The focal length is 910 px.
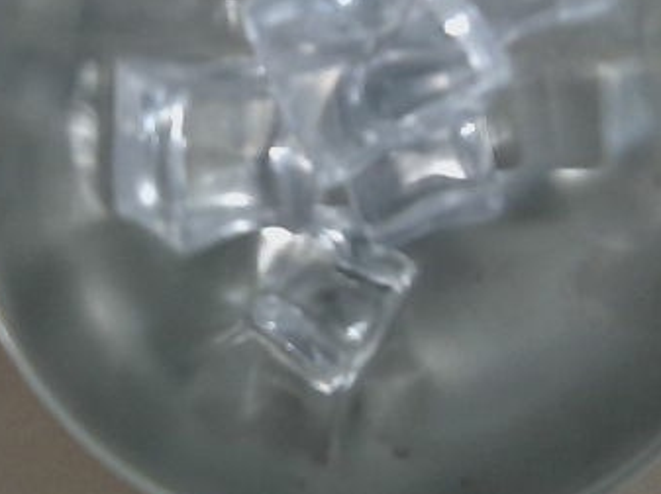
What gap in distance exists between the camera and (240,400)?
0.134 meters

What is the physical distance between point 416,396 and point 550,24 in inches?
2.91

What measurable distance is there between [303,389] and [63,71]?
2.66 inches

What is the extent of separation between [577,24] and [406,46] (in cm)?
3.2

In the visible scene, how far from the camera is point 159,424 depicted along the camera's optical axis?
0.130m

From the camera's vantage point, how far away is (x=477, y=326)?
145 millimetres

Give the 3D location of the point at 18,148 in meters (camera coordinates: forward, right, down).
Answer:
(0.147, -0.051, -0.016)

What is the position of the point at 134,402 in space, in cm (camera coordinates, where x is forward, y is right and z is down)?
(13.2, -2.9, 2.3)

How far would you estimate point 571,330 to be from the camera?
0.479ft

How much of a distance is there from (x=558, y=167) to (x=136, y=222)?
0.241ft

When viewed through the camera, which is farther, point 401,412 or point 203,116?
point 203,116

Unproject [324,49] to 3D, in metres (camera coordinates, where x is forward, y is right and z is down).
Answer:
(0.159, -0.001, -0.035)

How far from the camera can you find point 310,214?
0.153 m

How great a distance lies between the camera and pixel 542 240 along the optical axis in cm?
15.5

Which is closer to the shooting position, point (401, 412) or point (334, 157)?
point (401, 412)

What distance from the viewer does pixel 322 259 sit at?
0.150 m

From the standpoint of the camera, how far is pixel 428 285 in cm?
14.9

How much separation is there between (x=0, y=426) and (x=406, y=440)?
22.4 centimetres

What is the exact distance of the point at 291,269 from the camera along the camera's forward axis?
0.488ft

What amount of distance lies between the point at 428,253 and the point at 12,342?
0.221 feet

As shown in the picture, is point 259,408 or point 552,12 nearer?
point 259,408
